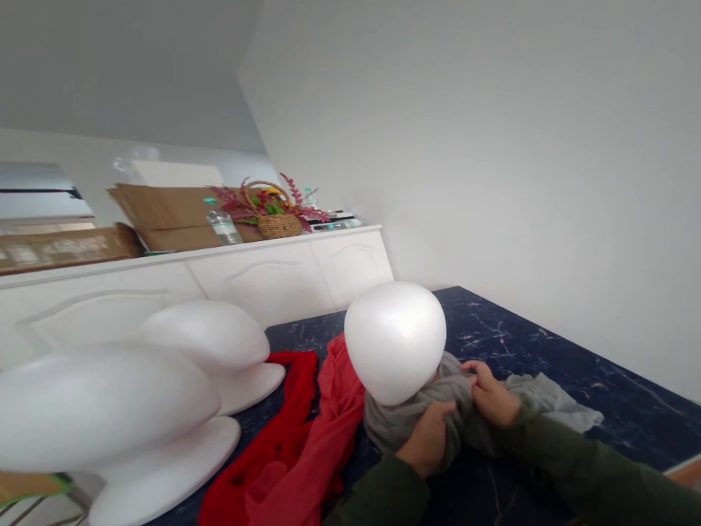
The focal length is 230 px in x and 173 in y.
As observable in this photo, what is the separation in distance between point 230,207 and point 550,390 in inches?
45.61

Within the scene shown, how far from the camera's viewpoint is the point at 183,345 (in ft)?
1.533

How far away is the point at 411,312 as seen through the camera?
1.058ft

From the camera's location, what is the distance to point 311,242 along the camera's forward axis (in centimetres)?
110.6

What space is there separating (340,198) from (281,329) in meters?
1.253

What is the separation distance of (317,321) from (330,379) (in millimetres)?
420

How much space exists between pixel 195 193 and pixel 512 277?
1.846 metres

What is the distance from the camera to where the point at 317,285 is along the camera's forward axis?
1118mm

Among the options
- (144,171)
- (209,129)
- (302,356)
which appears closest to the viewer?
(302,356)

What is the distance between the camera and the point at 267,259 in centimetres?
102.9

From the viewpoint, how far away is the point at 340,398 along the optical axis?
0.426m

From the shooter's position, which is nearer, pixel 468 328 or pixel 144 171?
pixel 468 328

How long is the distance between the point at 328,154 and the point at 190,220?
1.261 m

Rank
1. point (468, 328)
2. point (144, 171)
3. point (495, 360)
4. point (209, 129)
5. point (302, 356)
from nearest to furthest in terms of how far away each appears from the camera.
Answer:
point (495, 360) → point (468, 328) → point (302, 356) → point (144, 171) → point (209, 129)

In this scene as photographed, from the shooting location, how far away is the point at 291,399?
48.9 cm

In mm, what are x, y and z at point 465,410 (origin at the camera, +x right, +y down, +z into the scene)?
(150, 261, 267)

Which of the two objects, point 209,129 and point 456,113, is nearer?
point 456,113

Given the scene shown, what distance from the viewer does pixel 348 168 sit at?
5.827 feet

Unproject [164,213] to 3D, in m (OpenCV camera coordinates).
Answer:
(-0.578, -0.212, 0.948)

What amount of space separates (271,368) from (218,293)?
0.488 meters

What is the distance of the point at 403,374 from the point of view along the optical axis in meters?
0.299

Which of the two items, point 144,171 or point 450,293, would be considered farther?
point 144,171

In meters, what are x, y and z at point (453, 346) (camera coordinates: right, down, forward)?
(0.254, 0.277, 0.520)
